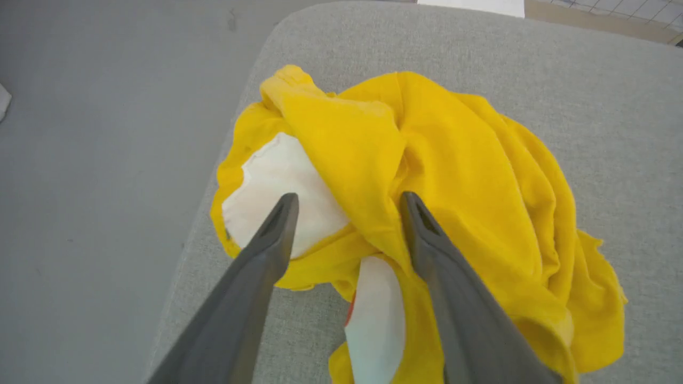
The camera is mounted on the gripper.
How far into the scene is the garment at pixel <453, 160>, counting from the camera? (in inches) Leave out the unit.
Answer: 4.9
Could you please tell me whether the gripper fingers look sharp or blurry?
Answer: Somewhat blurry.
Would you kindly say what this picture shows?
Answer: A crumpled yellow cloth item with white patches lies on a grey surface, with two dark gripper fingers reaching toward it.
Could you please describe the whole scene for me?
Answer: A bunched-up piece of bright yellow fabric with white areas rests on a grey, textured surface with a rounded corner. Two dark gripper fingers extend up from the bottom of the view, in front of the fabric. A plain grey area is visible to the left, and part of a white object and a grid pattern appear along the top edge.
